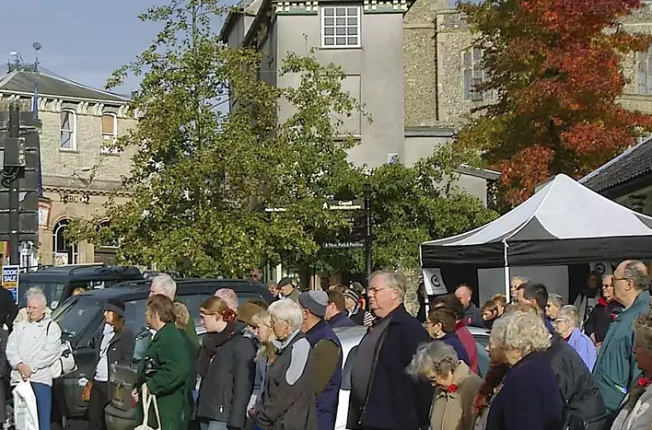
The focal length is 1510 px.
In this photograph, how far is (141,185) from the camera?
28.6 meters

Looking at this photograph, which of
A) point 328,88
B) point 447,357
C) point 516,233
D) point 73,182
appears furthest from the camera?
point 73,182

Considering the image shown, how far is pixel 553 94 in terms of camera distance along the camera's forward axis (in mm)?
39023

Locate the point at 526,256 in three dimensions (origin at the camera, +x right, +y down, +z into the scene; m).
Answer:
(2.25, 0.47, 17.35)

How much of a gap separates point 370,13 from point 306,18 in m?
2.40

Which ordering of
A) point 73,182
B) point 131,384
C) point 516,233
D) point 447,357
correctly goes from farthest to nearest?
1. point 73,182
2. point 516,233
3. point 131,384
4. point 447,357

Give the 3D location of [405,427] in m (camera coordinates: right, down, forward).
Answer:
(0.53, 1.43, 10.29)

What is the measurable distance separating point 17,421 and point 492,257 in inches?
222

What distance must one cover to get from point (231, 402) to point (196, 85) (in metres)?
17.5

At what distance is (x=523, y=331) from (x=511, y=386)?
0.30 metres

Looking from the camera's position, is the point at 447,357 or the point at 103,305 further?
the point at 103,305

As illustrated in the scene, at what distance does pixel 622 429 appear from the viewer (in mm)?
6780

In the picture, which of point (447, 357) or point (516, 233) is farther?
point (516, 233)

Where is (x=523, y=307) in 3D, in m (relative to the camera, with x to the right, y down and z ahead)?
(1.14, 0.54, 8.93)

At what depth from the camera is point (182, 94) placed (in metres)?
27.7

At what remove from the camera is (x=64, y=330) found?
17.7 m

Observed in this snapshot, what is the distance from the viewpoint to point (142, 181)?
3097 cm

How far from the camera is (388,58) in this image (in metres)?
56.0

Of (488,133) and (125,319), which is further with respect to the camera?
(488,133)

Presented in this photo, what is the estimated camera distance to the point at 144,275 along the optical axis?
25.4m

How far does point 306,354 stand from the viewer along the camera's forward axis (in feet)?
34.5

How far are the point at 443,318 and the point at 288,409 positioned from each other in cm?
141

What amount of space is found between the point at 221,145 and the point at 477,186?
29525 millimetres
